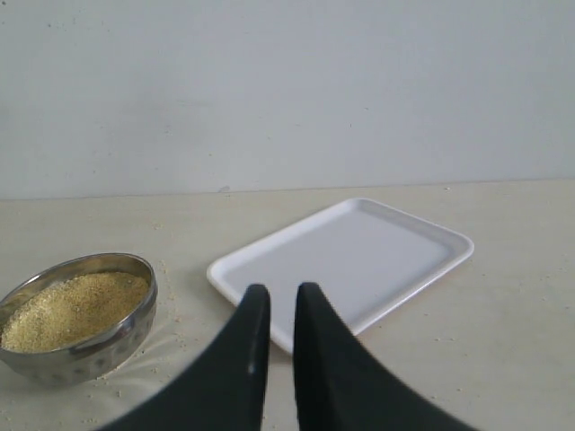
(1) How far is the tray at <359, 252> in front of your fingers, counting only the gripper's forward direction?
1. 28.8 inches
2. 58.2 inches
3. 14.3 inches
Solution: 3.
(2) Is the fingertip distance to the millet bowl at <109, 345> shorter than 5 inches?
1. Yes
2. No
Solution: 2.
(3) How far sideways must you move the gripper to be aligned with the tray at <359, 252>?
1. left by 3.6 inches
2. right by 3.6 inches
Solution: 2.
